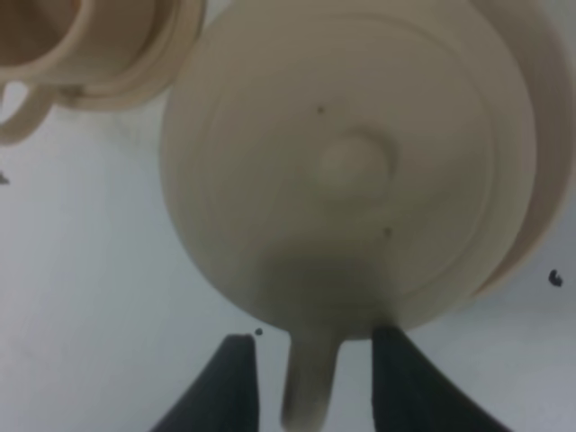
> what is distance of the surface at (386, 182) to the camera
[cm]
About 11.8 cm from the camera.
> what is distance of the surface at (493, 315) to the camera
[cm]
About 16.8 cm from the camera.
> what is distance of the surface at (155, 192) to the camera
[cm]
About 17.9 cm from the camera.
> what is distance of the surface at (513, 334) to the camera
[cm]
About 16.9 cm from the camera.
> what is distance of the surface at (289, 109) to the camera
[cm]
About 11.8 cm from the camera.
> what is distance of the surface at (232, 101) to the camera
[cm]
About 11.8 cm from the camera.
